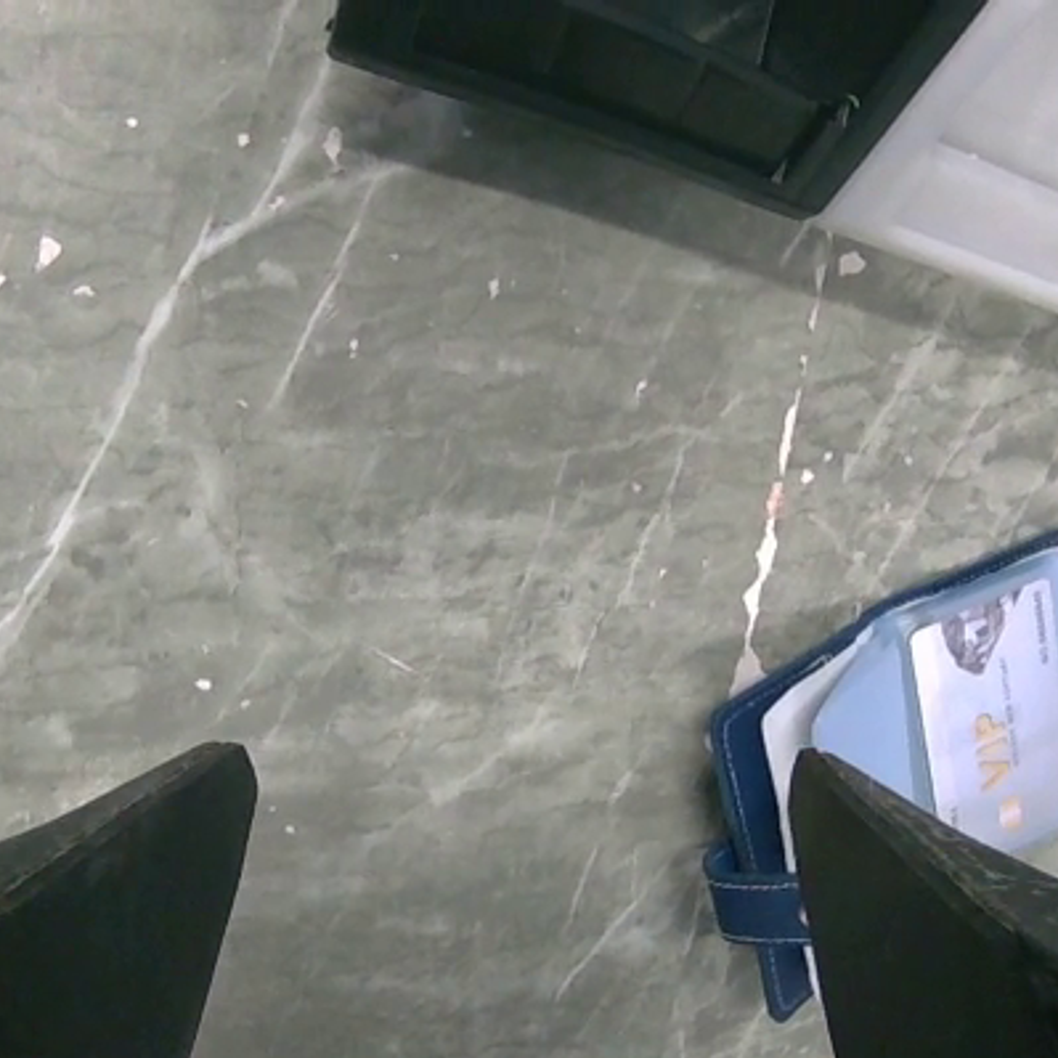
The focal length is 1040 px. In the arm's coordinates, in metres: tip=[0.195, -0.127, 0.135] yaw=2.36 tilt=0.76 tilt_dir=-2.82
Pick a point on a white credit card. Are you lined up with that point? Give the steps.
White credit card: pixel (1000, 722)
Where the gripper would land if it went straight down: (377, 623)
Gap right in the picture ≈ 0.194 m
Gap up in the picture ≈ -0.043 m
Picture right, in the arm's axes = (cos(yaw), sin(yaw)) = (cos(2.36), sin(2.36)) = (-0.710, 0.704)
Picture up, in the arm's axes = (-sin(yaw), cos(yaw)) = (-0.704, -0.710)
Move = gap right × picture right + gap up × picture up = 0.194 × (-0.710, 0.704) + (-0.043) × (-0.704, -0.710) = (-0.107, 0.167) m
Target = tip + move = (0.195, -0.127) + (-0.107, 0.167) = (0.088, 0.040) m
Length of the move = √((-0.107)² + 0.167²) = 0.198 m
Lined up (within 0.02 m)? 0.198 ≥ 0.02, so no
